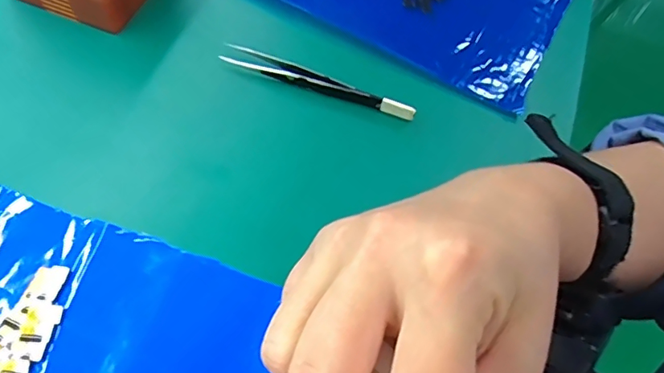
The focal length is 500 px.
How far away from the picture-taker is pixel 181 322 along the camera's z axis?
249 mm

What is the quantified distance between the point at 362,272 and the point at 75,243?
0.19m

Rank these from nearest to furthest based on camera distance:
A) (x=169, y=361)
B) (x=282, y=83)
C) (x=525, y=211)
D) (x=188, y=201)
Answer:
(x=525, y=211)
(x=169, y=361)
(x=188, y=201)
(x=282, y=83)

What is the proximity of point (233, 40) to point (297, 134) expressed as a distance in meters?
0.09

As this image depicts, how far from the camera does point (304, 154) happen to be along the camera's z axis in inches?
11.85

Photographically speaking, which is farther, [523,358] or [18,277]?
[18,277]

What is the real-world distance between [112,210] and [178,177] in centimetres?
3.9

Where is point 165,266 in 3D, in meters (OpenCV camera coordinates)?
(-0.087, 0.042, 0.258)

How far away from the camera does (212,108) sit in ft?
1.01

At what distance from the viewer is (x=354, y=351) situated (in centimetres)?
12.7

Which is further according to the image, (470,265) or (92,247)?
(92,247)

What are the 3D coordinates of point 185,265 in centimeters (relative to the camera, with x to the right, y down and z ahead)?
(-7.7, 4.1, 25.9)

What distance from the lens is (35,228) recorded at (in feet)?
0.86

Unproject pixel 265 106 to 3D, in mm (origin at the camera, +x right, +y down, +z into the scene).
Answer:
(-41, -50, 308)

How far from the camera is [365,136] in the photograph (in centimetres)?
31.3

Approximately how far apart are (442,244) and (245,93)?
0.708 ft

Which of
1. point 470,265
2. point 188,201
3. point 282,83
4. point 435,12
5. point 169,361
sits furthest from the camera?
point 435,12

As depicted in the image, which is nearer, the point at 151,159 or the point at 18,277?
the point at 18,277

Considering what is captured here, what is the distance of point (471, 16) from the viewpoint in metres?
0.36

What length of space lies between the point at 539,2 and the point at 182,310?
1.099 feet

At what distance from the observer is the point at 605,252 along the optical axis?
8.33 inches

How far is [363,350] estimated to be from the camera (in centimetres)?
12.8

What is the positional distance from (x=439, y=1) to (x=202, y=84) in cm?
18.6
